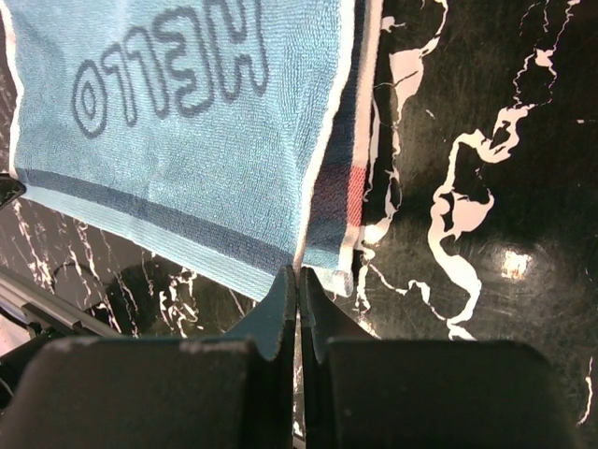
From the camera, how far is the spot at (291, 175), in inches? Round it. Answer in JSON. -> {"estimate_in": 6}
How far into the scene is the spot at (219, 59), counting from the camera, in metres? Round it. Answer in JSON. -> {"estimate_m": 0.18}
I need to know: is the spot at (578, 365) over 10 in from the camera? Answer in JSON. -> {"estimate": false}
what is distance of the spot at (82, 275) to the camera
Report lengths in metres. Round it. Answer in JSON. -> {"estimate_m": 0.39}
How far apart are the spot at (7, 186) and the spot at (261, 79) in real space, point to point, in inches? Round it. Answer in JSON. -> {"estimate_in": 8}
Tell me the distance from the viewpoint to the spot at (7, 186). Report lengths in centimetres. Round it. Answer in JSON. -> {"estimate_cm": 25}
